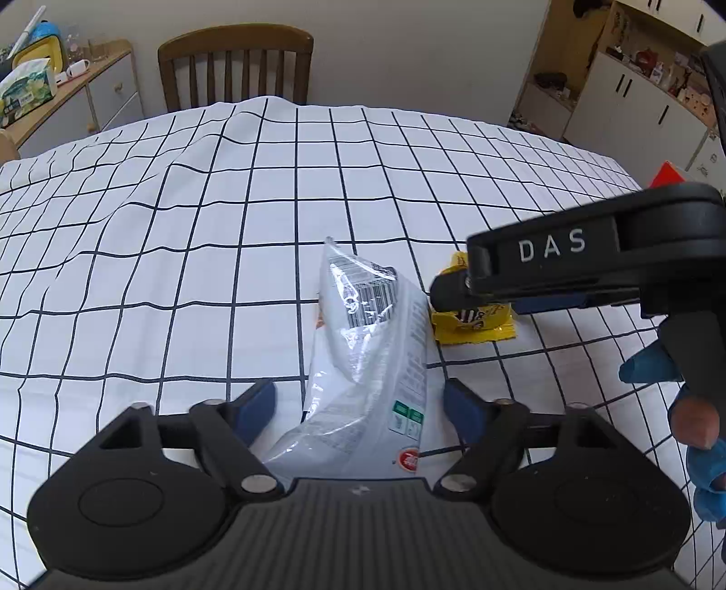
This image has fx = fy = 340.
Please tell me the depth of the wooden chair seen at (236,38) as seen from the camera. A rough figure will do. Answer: roughly 25 inches
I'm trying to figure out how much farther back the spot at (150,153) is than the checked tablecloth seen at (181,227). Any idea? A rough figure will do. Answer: roughly 2 inches
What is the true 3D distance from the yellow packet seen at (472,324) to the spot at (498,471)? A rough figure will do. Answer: roughly 5 inches
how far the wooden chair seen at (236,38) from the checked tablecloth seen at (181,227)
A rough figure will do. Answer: roughly 31 inches
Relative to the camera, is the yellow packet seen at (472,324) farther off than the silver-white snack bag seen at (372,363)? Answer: yes
